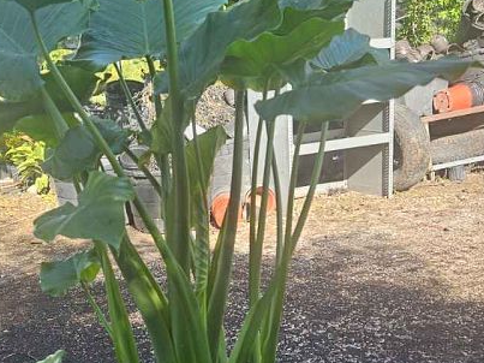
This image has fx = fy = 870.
the large green leaf at (x=357, y=88) observed depth ... 1.3 meters
the surface at (x=220, y=49) camera depth ... 1.5 meters
